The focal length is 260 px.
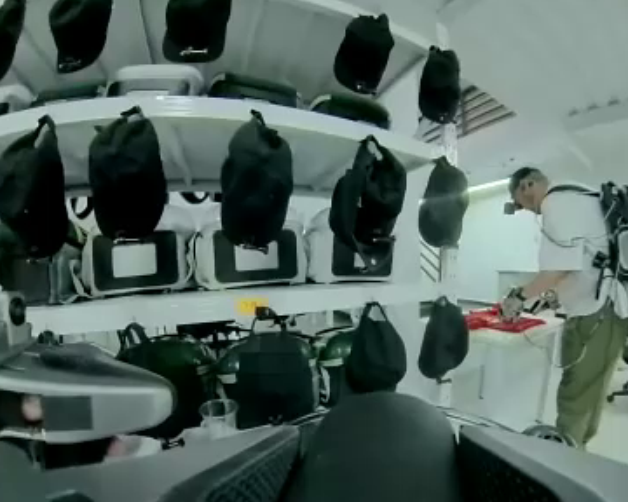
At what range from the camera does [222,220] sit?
0.56m

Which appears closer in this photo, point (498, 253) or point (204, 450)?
point (204, 450)

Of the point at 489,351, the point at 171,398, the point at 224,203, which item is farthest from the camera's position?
the point at 489,351

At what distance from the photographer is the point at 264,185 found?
19.23 inches

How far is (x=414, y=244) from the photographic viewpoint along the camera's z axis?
87.6 cm

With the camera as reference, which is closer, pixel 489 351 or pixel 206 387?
pixel 206 387

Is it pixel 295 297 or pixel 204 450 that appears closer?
pixel 204 450

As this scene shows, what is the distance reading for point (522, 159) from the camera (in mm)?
3284

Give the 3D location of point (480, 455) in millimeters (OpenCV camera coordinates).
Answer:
(56, 72, 63)

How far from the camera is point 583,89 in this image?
155.7cm

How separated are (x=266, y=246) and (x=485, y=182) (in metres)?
4.58

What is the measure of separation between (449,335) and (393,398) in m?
0.64

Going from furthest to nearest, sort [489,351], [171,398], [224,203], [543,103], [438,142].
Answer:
[543,103] > [489,351] > [438,142] > [224,203] > [171,398]

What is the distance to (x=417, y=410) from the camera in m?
0.10

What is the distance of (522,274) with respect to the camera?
10.134ft

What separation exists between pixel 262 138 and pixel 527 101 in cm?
287.6

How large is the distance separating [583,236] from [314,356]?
3.559 feet

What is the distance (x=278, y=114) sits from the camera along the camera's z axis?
59.3cm

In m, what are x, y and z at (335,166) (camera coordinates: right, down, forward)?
(0.067, -0.288, 0.895)

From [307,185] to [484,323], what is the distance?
114.7cm

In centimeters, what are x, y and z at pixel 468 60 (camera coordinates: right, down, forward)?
(111.2, -159.3, 168.9)

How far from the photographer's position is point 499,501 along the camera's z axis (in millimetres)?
47

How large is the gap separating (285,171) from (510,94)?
266.5 centimetres
